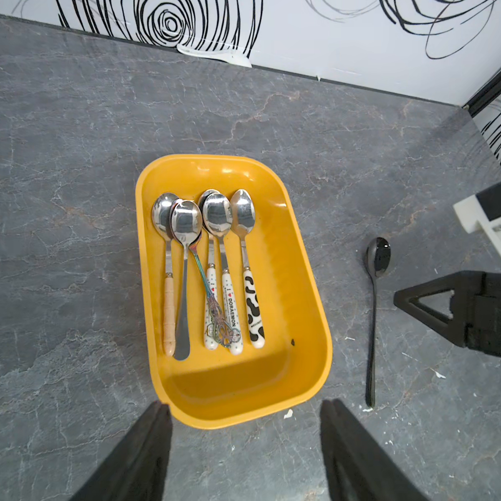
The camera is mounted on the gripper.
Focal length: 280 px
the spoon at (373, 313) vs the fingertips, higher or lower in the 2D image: higher
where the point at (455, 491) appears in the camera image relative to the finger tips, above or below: below
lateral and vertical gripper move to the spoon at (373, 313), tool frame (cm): right 17.2, then down 14.9
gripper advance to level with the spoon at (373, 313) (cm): 23.9
